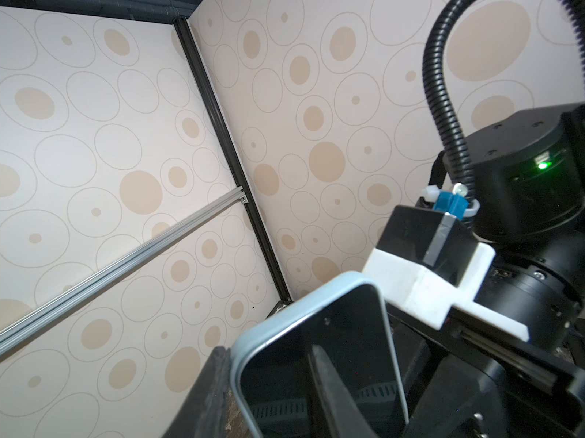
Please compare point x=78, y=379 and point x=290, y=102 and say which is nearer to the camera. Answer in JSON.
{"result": "point x=78, y=379"}
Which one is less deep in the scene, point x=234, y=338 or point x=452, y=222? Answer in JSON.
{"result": "point x=452, y=222"}
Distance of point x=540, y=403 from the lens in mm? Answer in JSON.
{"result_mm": 138}
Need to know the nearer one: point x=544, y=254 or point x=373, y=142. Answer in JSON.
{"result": "point x=544, y=254"}
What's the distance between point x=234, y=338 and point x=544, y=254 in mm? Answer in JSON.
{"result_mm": 791}
